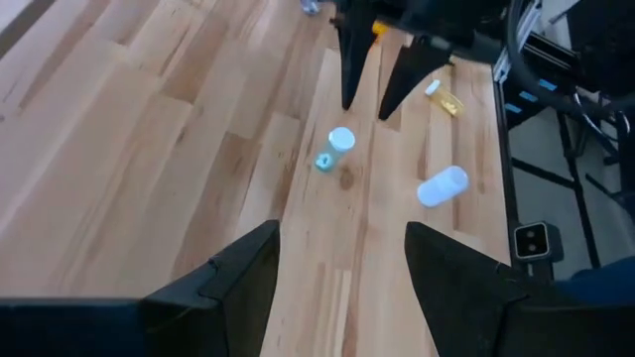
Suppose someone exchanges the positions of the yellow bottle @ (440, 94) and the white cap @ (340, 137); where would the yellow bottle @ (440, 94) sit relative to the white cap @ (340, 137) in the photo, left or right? left
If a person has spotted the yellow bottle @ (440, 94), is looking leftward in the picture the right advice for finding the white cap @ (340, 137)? yes
